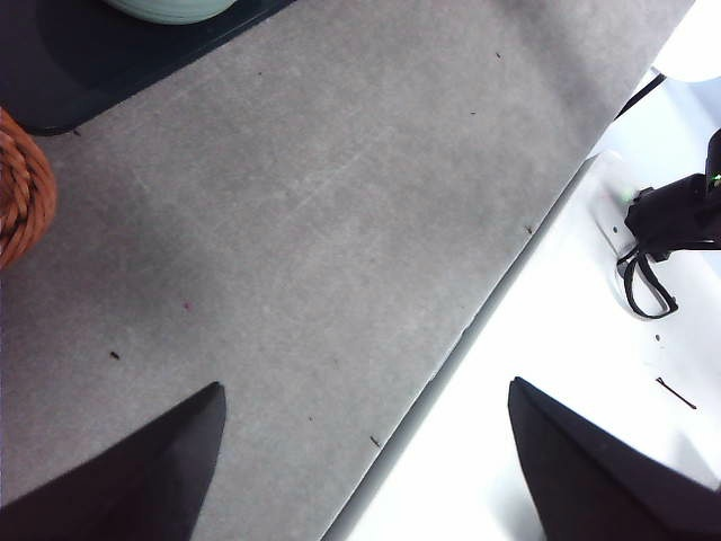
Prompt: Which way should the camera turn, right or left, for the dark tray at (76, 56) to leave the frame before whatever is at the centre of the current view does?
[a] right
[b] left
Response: [a] right

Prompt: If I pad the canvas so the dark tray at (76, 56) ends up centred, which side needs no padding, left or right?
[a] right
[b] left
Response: [a] right

